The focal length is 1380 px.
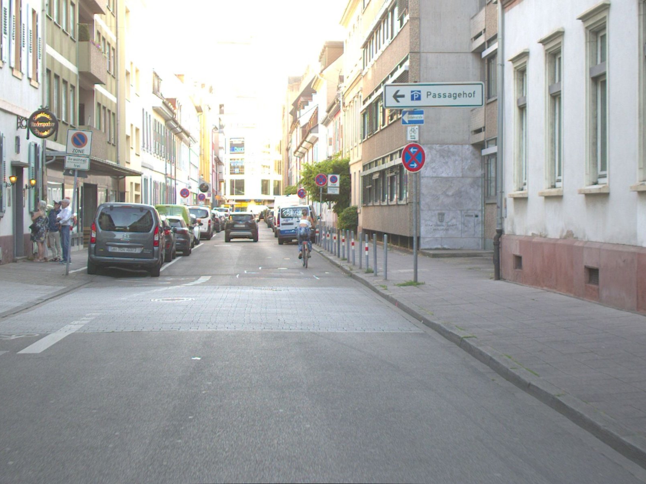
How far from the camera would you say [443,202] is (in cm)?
4613

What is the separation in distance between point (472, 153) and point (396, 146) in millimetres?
9997

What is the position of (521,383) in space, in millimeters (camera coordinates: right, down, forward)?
(1866, 1318, 13030)

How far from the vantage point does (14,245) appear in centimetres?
3467

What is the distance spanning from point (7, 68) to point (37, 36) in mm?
4638

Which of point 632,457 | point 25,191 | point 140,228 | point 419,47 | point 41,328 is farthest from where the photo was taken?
point 419,47

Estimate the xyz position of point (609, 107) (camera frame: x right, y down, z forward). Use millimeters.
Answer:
(4389, -2049, 21231)

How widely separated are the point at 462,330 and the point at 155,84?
205 ft

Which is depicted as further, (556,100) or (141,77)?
(141,77)

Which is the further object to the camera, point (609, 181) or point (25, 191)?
point (25, 191)

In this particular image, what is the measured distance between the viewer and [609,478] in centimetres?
818

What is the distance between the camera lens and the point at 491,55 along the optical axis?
152 feet

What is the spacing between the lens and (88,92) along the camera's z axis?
49007 millimetres

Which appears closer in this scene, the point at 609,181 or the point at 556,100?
the point at 609,181

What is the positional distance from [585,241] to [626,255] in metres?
2.75

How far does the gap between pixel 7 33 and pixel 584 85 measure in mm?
16875

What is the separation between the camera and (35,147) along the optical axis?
37771 millimetres

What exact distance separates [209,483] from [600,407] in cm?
395

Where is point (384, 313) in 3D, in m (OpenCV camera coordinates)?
(0.94, 1.08, 21.08)

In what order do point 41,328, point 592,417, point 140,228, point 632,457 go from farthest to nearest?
1. point 140,228
2. point 41,328
3. point 592,417
4. point 632,457

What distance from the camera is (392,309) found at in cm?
2203

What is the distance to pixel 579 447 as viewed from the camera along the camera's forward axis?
9279mm

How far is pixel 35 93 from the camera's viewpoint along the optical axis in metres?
37.9
